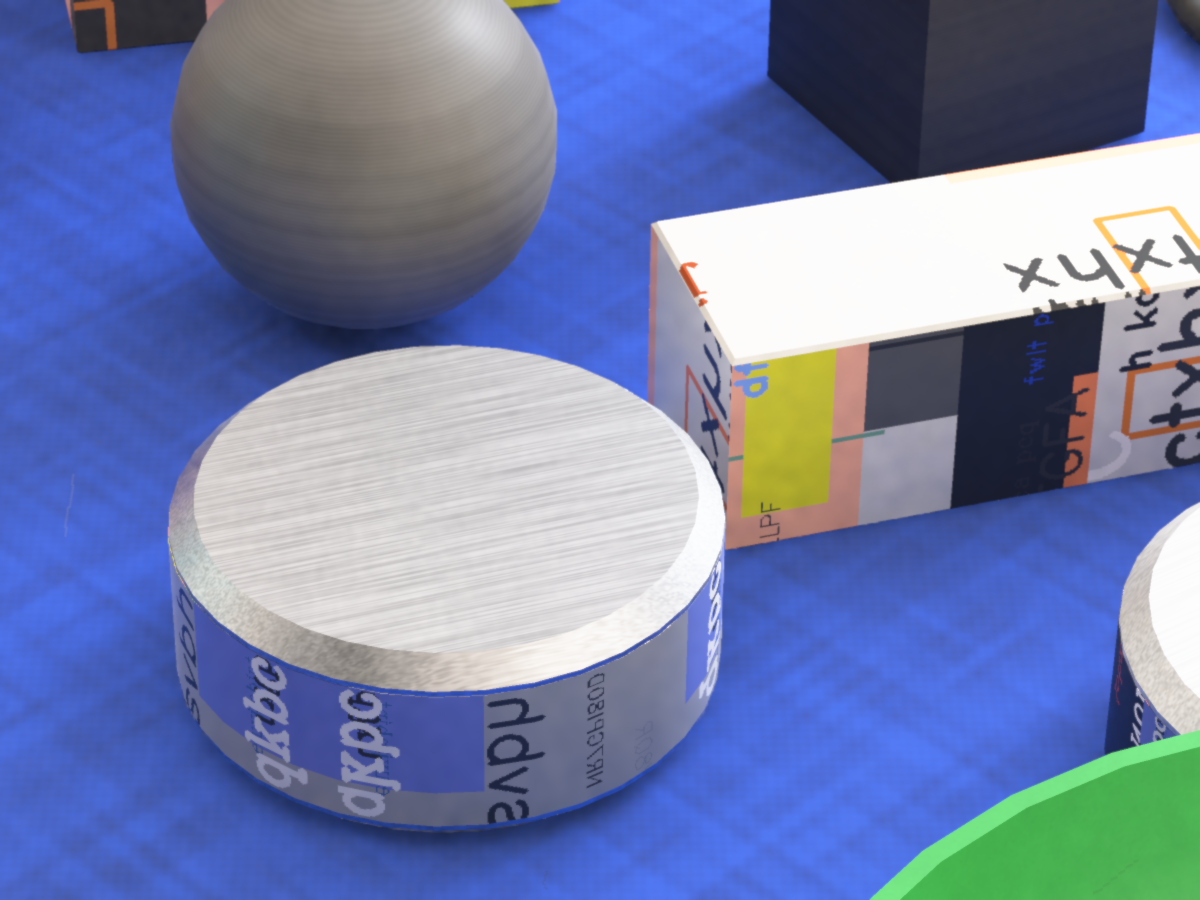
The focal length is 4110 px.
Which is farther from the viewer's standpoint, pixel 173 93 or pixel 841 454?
pixel 173 93

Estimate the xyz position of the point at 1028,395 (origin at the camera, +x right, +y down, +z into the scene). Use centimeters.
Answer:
(7.0, -0.9, 67.1)

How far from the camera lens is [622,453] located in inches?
24.97

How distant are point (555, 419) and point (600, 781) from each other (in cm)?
6.1

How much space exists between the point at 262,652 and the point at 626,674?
5.4 centimetres

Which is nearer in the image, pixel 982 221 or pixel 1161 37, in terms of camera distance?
pixel 982 221

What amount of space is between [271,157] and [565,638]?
0.121 meters

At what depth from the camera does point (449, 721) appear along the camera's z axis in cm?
59.8

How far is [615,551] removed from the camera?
24.20 inches

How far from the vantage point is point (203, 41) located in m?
0.696

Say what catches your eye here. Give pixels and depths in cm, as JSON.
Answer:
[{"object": "can", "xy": [447, 588], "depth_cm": 60.7}]

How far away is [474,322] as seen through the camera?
2.372ft

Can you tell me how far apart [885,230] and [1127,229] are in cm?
4.0

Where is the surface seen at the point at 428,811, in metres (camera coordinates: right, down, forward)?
(-0.025, 0.054, 0.608)

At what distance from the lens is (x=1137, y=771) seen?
1.770 ft

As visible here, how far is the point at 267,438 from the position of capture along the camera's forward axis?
636 mm

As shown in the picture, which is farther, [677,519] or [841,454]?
[841,454]

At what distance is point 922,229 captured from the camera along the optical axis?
0.679 meters
